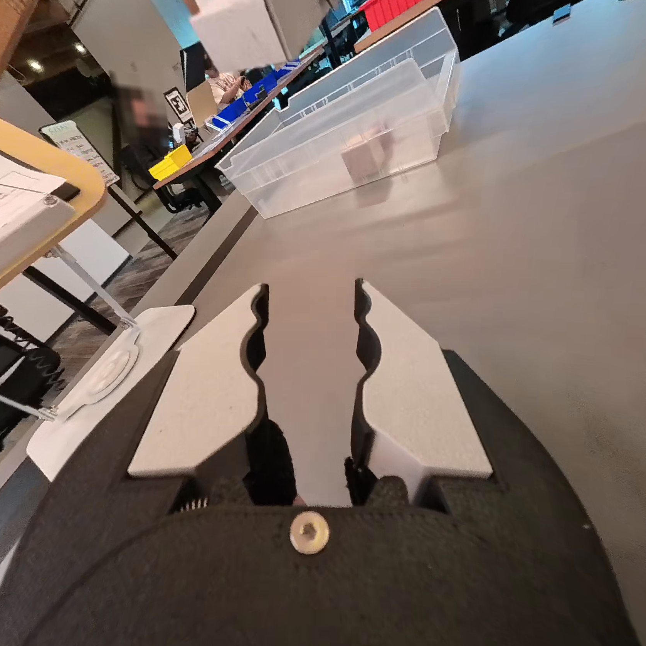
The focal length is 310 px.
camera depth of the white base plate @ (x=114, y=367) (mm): 375
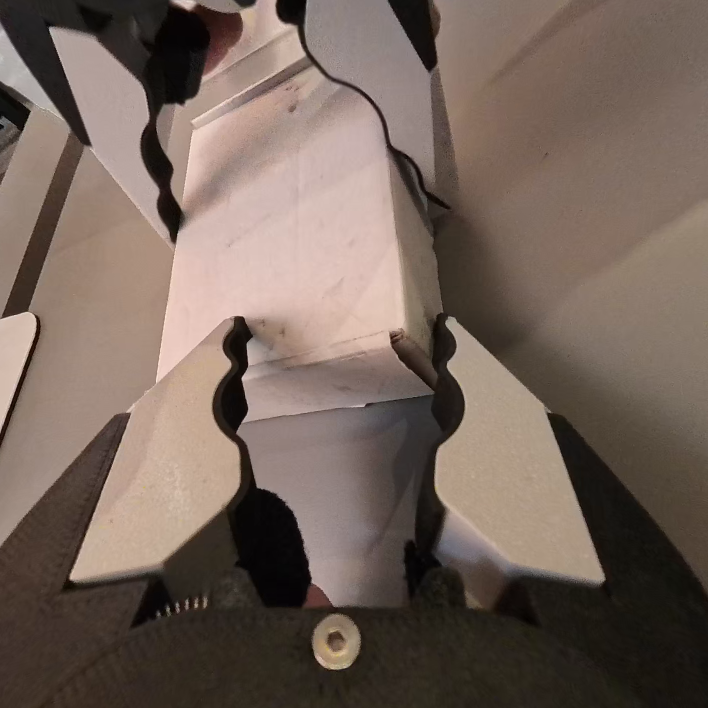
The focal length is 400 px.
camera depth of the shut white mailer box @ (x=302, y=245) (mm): 147
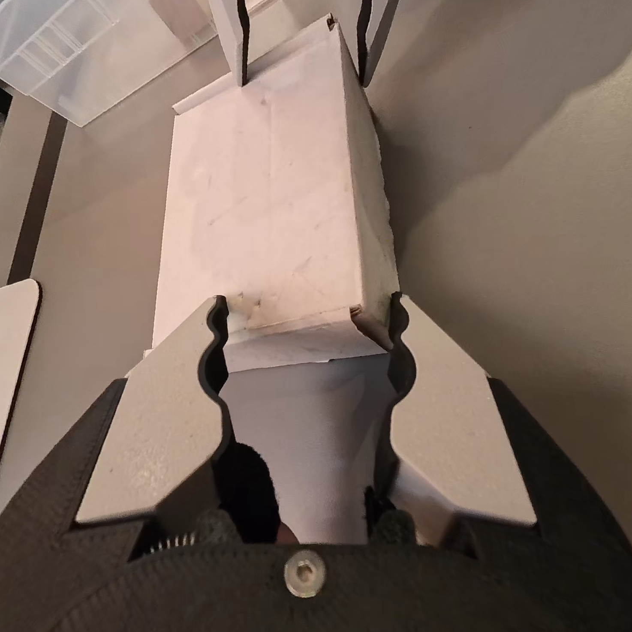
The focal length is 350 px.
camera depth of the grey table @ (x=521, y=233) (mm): 155
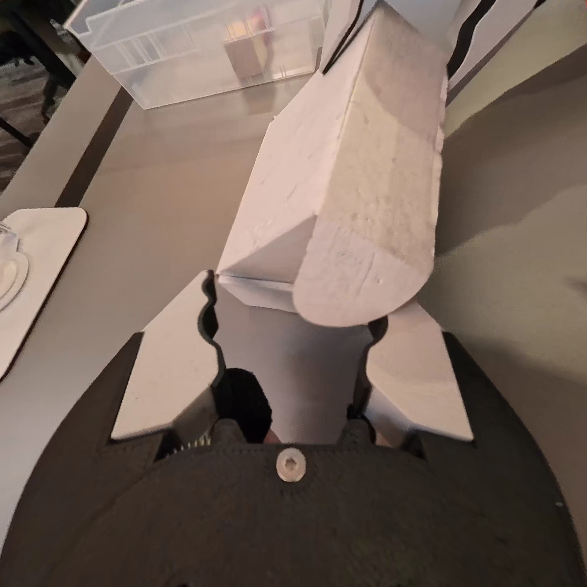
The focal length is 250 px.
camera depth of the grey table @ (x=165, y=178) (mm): 305
